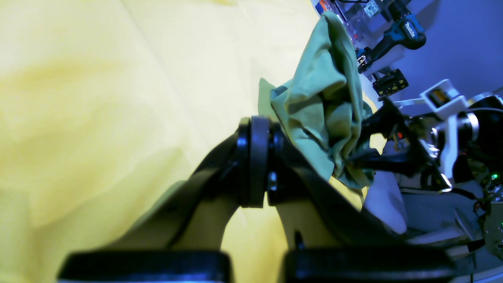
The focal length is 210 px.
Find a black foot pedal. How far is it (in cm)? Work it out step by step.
Pixel: (391, 83)
Edges: (385, 75), (394, 93)
Size in the image = sqrt((394 - 385)^2 + (93 - 75)^2) = 20 px
Actual size: about 8.2 cm
Distance from the camera = focal length * actual size / size in the image = 210 * 8.2 / 20 = 86.1 cm
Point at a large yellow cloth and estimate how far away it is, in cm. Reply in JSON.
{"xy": [131, 74], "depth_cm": 17.6}
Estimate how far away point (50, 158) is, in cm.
12.2
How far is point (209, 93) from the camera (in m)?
0.227
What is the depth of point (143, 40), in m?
0.196
